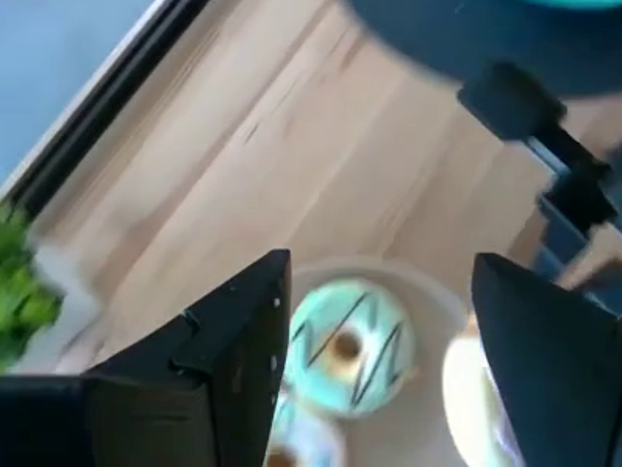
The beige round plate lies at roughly 336 mm from the camera.
